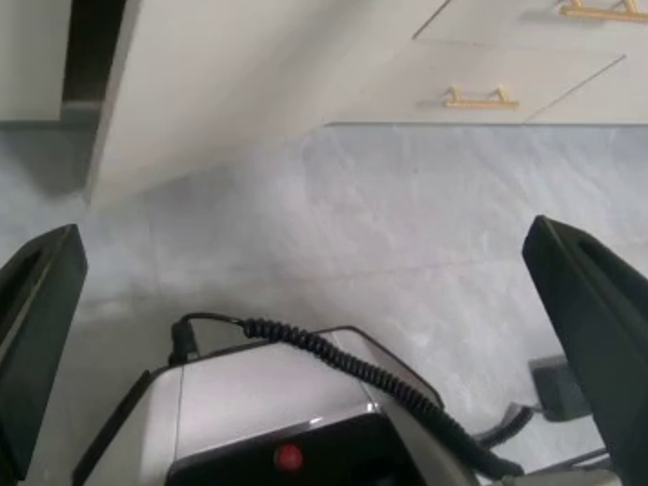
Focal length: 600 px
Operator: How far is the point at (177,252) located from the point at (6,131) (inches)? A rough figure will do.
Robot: 11 in
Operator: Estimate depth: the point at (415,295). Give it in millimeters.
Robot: 1036 mm
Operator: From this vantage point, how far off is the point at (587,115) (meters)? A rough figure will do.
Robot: 1.17 m
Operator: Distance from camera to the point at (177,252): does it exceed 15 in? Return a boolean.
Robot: true
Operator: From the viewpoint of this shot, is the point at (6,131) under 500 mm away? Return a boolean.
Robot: false
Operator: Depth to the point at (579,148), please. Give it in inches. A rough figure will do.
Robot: 53 in
